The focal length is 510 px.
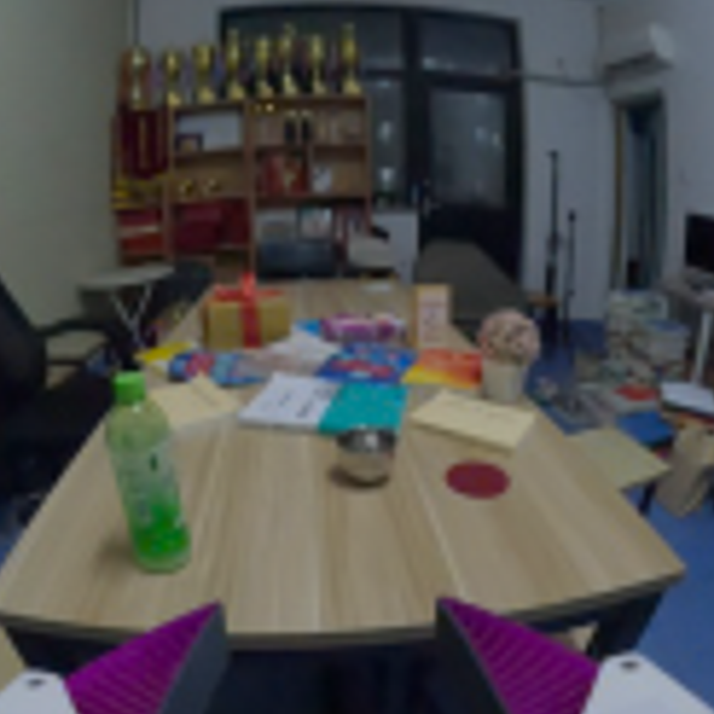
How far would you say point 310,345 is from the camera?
1163 millimetres

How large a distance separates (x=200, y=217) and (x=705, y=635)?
362.4 cm

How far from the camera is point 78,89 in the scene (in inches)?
96.34

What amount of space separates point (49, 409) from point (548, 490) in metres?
1.592

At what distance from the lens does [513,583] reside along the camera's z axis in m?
0.476

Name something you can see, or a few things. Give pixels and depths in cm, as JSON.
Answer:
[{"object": "long pale wooden table", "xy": [264, 548], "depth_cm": 52.7}, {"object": "green bottle", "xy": [148, 473], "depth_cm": 44.0}]

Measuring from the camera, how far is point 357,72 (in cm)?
316.4

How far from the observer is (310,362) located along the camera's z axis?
105.5 centimetres

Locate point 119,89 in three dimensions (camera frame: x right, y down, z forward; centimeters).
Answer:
(-170.3, -202.6, 305.3)

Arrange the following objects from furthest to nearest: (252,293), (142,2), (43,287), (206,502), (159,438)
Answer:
(142,2) → (43,287) → (252,293) → (206,502) → (159,438)

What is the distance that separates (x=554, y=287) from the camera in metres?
4.054

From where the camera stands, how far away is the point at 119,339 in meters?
1.797

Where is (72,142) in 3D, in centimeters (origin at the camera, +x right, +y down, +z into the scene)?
(-167.9, -135.0, 250.8)

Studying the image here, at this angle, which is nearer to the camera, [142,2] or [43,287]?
[43,287]

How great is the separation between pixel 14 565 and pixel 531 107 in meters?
4.257

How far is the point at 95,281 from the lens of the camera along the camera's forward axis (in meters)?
2.833

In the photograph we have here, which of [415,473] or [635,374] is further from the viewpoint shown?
[635,374]

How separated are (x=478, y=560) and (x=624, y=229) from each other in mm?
4208
